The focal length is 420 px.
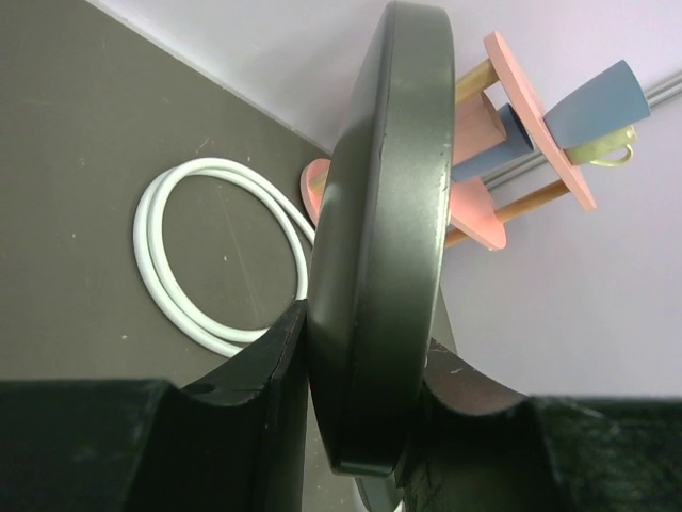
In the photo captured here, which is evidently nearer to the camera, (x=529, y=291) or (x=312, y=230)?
(x=312, y=230)

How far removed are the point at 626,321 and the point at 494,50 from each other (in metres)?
0.566

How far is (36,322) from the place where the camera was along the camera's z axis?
1.108 feet

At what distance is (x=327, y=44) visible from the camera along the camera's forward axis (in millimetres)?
653

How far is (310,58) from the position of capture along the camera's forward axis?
26.36 inches

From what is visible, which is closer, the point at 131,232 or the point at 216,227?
the point at 131,232

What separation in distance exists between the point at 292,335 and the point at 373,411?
1.52 inches

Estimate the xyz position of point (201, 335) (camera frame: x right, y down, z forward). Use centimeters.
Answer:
(-15.2, 8.2, 43.6)

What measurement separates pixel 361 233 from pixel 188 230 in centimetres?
45.3

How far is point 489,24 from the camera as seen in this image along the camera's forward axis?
2.164 ft

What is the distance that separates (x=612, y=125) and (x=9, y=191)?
25.93 inches

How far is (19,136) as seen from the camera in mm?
385

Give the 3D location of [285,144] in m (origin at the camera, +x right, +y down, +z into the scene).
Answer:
(-0.106, -0.193, 0.716)

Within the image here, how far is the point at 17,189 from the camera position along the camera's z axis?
366 millimetres

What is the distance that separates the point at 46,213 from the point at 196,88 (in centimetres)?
31.1

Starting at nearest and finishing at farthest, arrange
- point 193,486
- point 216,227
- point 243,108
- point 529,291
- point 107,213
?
point 193,486, point 107,213, point 216,227, point 243,108, point 529,291

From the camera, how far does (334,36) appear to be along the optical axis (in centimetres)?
64.4

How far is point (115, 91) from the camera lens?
49.0cm

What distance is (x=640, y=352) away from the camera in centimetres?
73.3

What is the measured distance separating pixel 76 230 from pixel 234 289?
0.180 m

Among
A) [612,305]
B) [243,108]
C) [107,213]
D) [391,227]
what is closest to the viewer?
[391,227]

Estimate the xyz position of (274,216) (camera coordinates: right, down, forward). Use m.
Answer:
(-0.107, -0.061, 0.619)

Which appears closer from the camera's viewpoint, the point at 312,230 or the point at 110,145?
the point at 110,145
